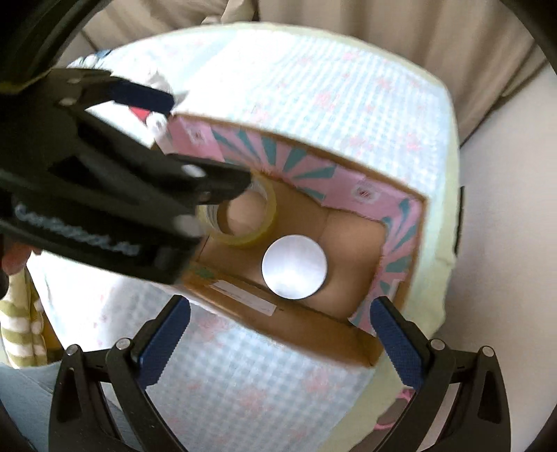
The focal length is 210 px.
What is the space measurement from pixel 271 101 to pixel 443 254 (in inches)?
13.73

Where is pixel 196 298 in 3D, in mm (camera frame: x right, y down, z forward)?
(-62, 47, 149)

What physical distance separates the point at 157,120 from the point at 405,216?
378mm

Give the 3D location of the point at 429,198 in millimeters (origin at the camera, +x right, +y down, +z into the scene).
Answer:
(208, -52, 245)

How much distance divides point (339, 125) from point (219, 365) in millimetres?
366

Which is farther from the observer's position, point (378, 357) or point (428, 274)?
point (428, 274)

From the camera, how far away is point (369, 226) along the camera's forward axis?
9.48 inches

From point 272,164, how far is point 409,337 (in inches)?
8.35

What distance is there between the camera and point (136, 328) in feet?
0.82

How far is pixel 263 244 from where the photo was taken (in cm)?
25.2

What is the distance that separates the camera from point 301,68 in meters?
0.31

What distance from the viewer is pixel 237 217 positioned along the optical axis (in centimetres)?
25.9

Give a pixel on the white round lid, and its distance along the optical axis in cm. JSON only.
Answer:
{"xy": [294, 267], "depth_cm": 20.8}

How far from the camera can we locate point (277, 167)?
234mm

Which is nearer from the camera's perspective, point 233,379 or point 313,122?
point 233,379

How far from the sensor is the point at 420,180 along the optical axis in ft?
0.83

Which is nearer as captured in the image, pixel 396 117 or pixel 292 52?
pixel 396 117

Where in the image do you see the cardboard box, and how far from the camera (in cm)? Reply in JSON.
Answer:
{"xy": [313, 323], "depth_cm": 18.6}

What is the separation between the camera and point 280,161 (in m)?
0.22
